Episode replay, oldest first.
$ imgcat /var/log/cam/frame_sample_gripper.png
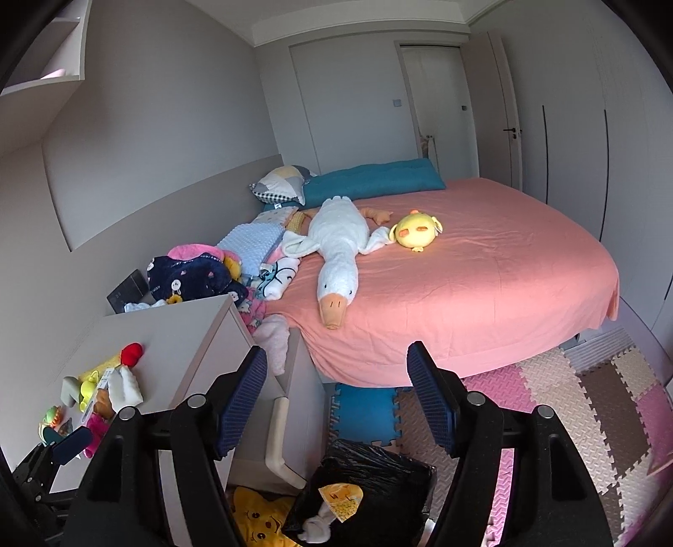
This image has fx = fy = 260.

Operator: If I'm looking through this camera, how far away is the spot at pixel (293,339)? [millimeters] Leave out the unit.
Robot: 805
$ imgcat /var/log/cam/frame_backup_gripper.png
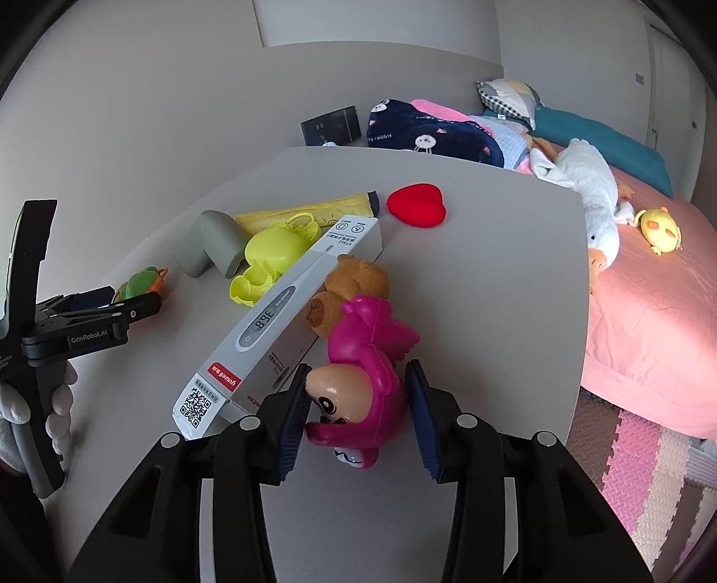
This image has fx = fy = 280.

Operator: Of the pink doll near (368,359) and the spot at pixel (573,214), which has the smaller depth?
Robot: pink doll near (368,359)
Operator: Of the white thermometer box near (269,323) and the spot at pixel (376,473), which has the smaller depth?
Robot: spot at pixel (376,473)
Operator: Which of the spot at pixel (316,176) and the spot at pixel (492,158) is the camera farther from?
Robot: spot at pixel (492,158)
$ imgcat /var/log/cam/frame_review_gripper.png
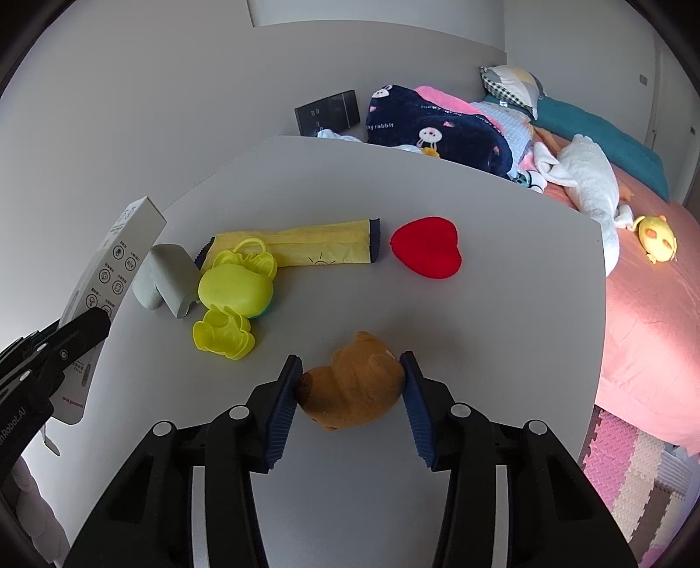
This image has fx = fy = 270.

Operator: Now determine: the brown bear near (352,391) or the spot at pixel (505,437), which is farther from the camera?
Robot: brown bear near (352,391)
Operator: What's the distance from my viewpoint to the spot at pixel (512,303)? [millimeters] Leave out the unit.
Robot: 152
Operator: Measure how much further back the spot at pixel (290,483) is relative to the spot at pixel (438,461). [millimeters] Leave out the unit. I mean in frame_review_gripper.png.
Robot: 43
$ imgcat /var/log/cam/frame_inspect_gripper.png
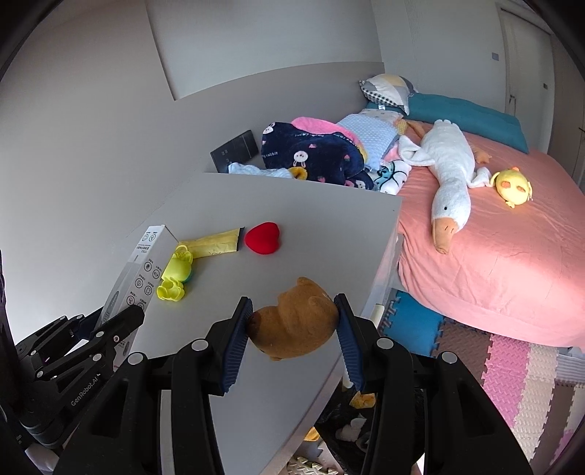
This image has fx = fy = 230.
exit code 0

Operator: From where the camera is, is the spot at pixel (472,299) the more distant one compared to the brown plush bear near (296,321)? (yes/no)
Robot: yes
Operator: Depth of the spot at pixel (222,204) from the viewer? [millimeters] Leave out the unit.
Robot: 404
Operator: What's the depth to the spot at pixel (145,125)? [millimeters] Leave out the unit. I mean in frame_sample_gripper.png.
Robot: 689
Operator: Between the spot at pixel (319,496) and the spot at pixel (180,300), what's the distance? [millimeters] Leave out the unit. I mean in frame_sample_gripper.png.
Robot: 705
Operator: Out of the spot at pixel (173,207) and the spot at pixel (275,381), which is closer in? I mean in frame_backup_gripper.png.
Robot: spot at pixel (275,381)
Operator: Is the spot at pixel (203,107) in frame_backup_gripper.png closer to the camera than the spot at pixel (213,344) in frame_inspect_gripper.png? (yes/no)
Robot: no
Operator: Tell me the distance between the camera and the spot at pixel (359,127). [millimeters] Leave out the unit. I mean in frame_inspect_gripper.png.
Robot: 865
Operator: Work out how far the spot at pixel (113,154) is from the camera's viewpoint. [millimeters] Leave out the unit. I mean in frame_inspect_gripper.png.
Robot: 331
